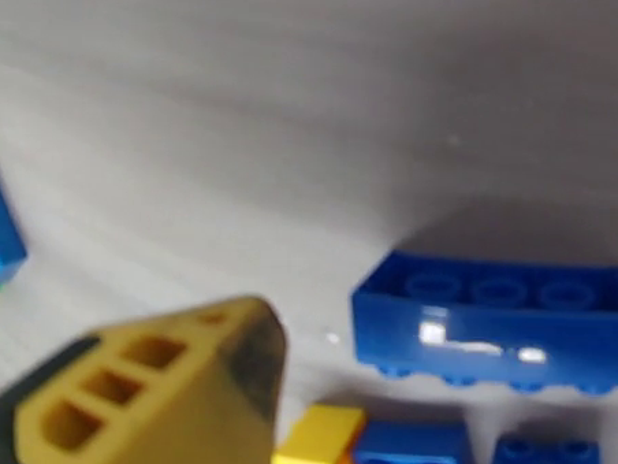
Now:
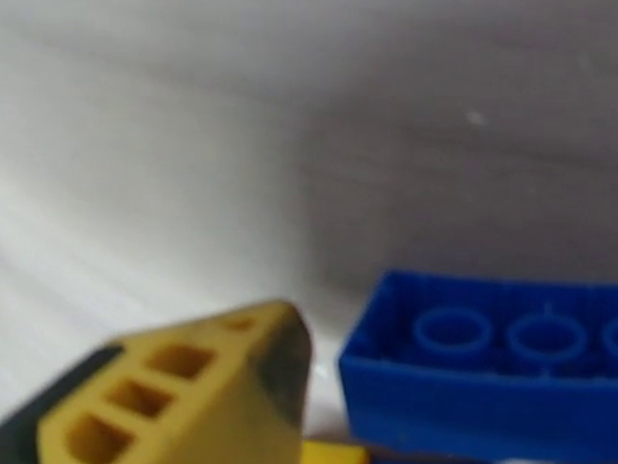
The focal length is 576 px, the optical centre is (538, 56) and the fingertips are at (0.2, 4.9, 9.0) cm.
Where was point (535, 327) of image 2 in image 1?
[492, 286]
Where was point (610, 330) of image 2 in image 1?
[545, 290]
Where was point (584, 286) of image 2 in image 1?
[531, 266]
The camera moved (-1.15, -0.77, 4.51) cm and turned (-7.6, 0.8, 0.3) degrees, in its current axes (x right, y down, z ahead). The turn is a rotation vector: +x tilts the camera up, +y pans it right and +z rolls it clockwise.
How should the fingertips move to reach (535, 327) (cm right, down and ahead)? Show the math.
Same point in image 1: (492, 286)
Lens distortion: small
With the camera's turn undone = (492, 286) rotated by (7.6, -0.8, -0.3) degrees = (487, 202)
Shift in y = 202 - 327 = -125 px
Pixels from centre = 202 - 56 = 146 px
Depth = (focal length * move down - pixels from centre * move ahead) / shift = (576 * (-0.77) - 146 * 4.51) / (-125) = (-443.52 - 658.46) / (-125) = -1101.98 / (-125) = 8.8 cm
Right of the camera: about 0.0 cm
Down from the camera: about 4.5 cm
Offset = (right, down, depth) - fingertips = (0.0, 4.5, 8.8) - (0.2, 4.9, 9.0) = (-0.2, -0.4, -0.2) cm
Is that point where the fingertips would close? yes
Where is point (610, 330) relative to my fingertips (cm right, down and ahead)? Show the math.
Same point in image 1: (545, 290)
Lens distortion: small
With the camera's turn undone = (545, 290) rotated by (7.6, -0.8, -0.3) degrees = (538, 205)
Shift in y = 205 - 330 = -125 px
Pixels from centre = 205 - 56 = 149 px
Depth = (focal length * move down - pixels from centre * move ahead) / shift = (576 * (-0.77) - 149 * 4.51) / (-125) = (-443.52 - 671.99) / (-125) = -1115.51 / (-125) = 8.9 cm
Right of the camera: about 1.2 cm
Down from the camera: about 4.7 cm
Offset = (right, down, depth) - fingertips = (1.2, 4.7, 8.9) - (0.2, 4.9, 9.0) = (1.0, -0.2, -0.1) cm
Is that point where the fingertips would close? yes
